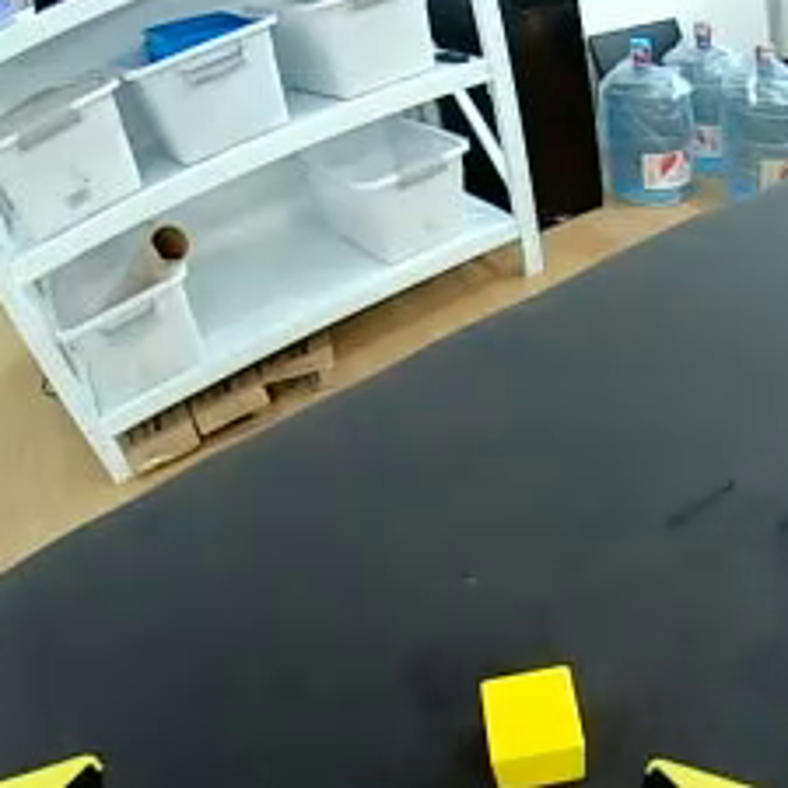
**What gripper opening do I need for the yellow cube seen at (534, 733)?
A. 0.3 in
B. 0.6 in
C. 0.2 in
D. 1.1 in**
D

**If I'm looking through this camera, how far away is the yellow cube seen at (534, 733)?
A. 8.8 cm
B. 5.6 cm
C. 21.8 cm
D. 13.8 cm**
C

